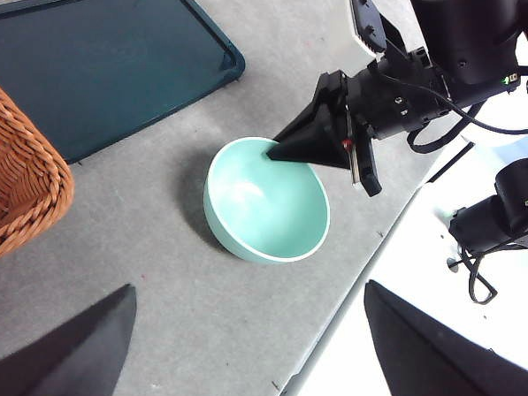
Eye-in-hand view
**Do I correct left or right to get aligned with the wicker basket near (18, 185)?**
left

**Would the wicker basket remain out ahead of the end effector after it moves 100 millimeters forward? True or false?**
true

